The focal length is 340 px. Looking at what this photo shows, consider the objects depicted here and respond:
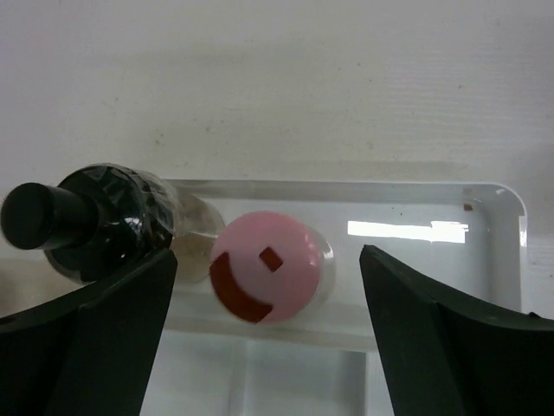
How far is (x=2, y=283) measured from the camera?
0.919 feet

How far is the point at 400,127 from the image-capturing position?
24.9cm

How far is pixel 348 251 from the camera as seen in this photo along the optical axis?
0.24m

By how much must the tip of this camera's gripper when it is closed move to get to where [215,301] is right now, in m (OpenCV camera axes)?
(-0.040, 0.046, 0.097)

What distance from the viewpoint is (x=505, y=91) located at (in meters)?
0.24

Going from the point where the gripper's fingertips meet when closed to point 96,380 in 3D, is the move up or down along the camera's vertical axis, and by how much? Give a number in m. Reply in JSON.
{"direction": "down", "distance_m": 0.024}

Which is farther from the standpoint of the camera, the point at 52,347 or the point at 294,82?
the point at 294,82

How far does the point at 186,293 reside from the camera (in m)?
0.25

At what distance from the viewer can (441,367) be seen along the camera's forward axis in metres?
0.07

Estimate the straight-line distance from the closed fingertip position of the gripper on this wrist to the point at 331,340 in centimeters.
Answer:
11.0

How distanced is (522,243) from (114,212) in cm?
20.9

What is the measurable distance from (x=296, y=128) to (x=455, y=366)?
21.6 centimetres

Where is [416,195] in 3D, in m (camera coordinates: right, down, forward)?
(0.091, -0.010, 0.224)

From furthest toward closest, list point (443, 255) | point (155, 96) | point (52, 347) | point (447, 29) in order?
1. point (155, 96)
2. point (447, 29)
3. point (443, 255)
4. point (52, 347)

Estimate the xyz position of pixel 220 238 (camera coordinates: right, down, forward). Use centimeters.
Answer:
(-2.4, 1.2, 14.3)

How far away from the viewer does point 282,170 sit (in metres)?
0.26

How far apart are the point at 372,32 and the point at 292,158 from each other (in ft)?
0.39

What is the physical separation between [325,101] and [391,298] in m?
0.19

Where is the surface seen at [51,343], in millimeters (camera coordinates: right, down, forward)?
(-47, 28, 70)

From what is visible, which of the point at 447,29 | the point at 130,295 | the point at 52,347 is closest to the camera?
the point at 52,347

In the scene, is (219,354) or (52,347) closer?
(52,347)

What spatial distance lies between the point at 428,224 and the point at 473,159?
0.186 feet

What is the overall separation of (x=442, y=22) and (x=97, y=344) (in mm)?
301

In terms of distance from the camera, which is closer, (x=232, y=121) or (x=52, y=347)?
(x=52, y=347)

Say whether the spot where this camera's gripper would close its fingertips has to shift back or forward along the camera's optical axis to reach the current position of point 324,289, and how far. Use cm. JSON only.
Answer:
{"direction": "forward", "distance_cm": 8.6}

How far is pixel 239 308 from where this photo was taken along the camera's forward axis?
0.14 metres

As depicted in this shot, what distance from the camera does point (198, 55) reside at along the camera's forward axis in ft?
0.94
